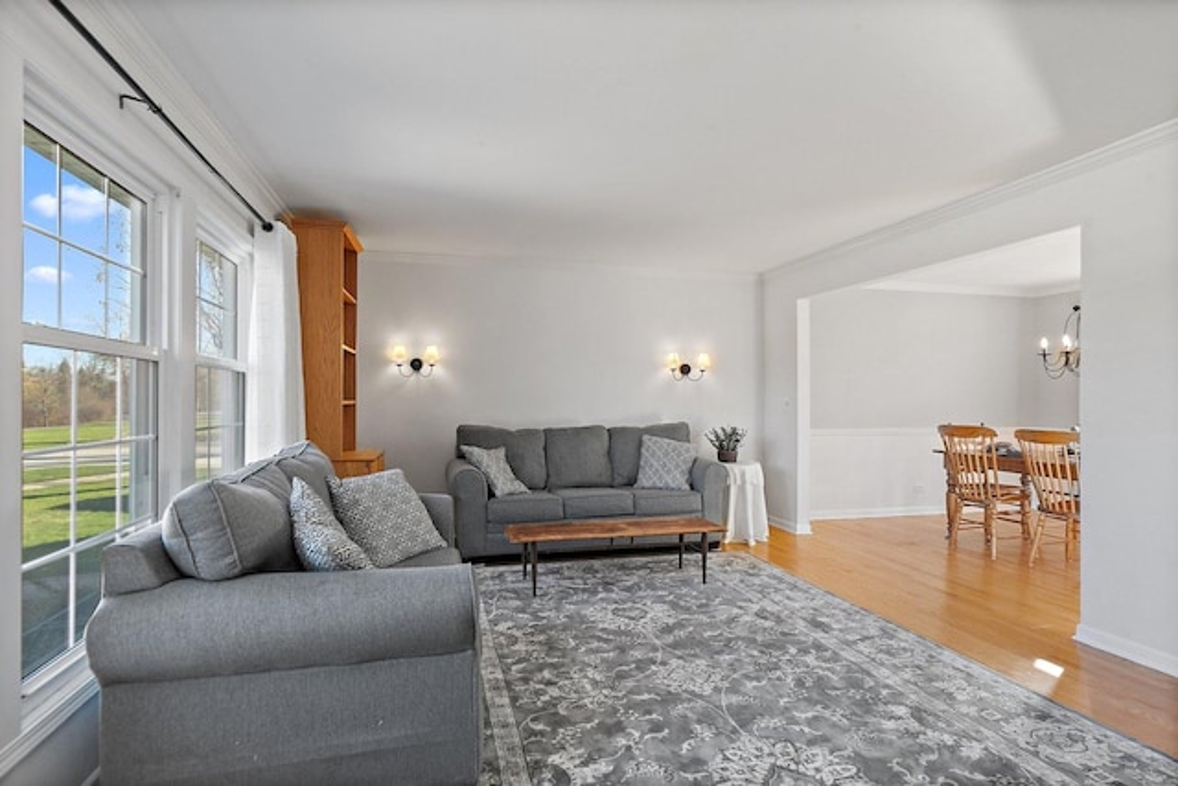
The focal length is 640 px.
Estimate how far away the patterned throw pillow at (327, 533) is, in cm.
215.0
